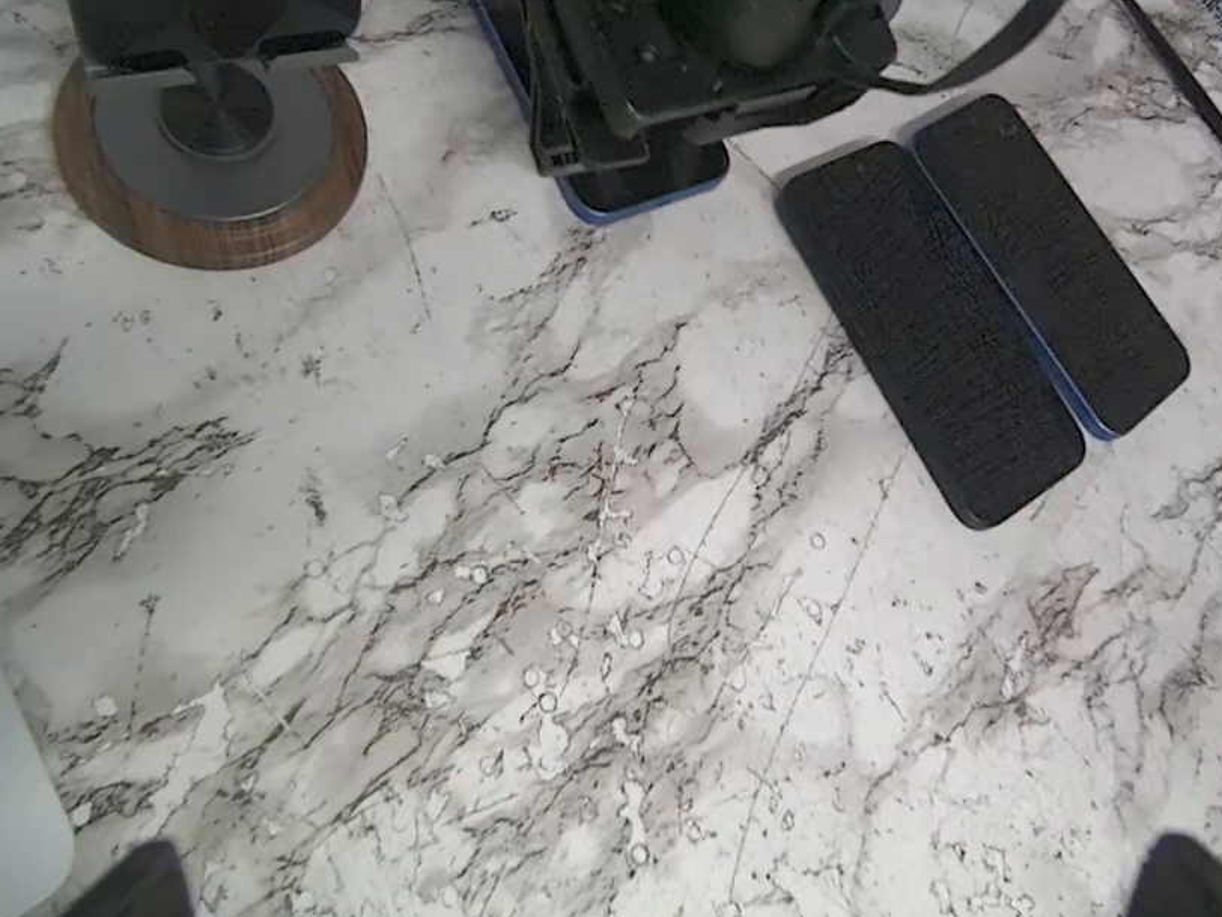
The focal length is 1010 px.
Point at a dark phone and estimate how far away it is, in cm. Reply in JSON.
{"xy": [909, 288], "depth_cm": 40.1}
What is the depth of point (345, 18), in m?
0.282
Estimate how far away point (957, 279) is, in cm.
41.3
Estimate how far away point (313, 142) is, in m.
0.335
